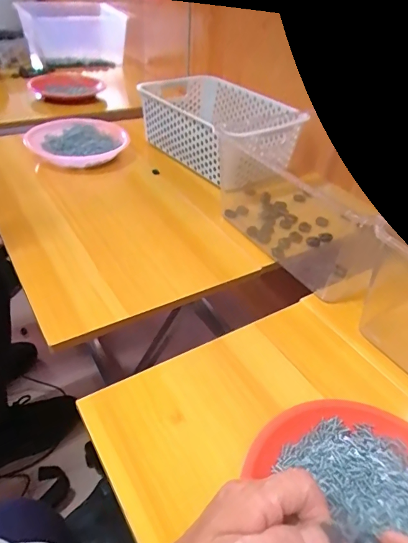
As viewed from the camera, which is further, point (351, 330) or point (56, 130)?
point (56, 130)

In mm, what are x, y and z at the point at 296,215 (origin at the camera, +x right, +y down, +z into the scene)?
(157, -95, 687)

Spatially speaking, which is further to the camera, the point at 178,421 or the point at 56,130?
the point at 56,130

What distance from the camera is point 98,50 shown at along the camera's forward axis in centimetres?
149.6

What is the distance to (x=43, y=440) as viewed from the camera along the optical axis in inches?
33.39

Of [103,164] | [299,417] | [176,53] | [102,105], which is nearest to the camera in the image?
[299,417]

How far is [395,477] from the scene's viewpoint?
340 mm

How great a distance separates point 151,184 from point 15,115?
2.075ft

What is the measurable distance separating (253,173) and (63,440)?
2.208 feet

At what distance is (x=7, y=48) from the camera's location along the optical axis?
1.267 meters

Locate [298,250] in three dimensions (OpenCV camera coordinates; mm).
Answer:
(142, -31, 612)

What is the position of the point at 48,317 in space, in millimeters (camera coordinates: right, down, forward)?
(-275, 81, 717)

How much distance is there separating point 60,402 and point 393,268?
72.0cm

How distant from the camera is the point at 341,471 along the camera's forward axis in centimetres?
34.3

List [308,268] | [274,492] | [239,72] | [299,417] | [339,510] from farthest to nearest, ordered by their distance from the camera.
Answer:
1. [239,72]
2. [308,268]
3. [299,417]
4. [339,510]
5. [274,492]

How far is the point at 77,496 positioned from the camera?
2.634ft

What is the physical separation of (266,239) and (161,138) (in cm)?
32.7

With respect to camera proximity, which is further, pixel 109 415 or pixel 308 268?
pixel 308 268

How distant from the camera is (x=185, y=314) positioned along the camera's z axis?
0.816 metres

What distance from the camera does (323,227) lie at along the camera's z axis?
0.659 metres

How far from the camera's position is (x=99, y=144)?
819mm

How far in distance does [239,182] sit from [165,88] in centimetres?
28.8

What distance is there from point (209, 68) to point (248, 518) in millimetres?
1042
